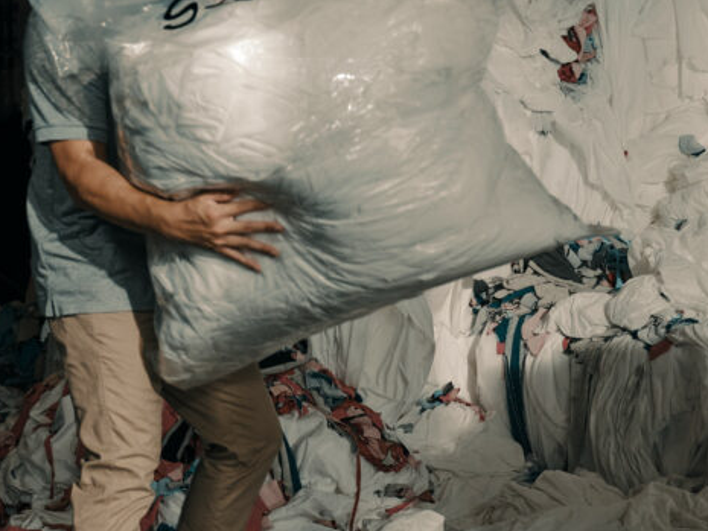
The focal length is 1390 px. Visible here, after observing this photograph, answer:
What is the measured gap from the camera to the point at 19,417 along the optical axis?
4049 millimetres

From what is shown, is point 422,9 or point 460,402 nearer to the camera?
point 422,9

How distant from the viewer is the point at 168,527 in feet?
11.6

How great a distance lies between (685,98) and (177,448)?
213 centimetres

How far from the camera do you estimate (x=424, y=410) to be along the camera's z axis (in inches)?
164

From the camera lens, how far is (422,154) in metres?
2.11

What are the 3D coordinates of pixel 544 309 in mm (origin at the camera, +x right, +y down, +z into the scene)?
(571, 132, 4155)

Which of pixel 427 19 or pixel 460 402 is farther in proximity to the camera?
pixel 460 402

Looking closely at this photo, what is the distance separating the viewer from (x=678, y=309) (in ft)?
12.8

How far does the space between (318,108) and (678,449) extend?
1.92m

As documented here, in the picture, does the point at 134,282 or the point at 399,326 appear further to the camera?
the point at 399,326

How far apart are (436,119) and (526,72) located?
2555 millimetres

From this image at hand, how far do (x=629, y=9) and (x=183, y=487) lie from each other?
223cm

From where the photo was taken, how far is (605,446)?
3.74 metres

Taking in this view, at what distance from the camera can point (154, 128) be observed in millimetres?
2065

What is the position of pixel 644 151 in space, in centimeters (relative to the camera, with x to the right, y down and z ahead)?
(98, -39, 464)

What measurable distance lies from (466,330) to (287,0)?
2.29m

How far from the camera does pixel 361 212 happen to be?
209cm

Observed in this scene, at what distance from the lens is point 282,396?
12.9 feet

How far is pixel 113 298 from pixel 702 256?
2251 millimetres

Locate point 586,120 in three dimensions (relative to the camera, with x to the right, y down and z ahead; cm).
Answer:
(78, -49, 462)
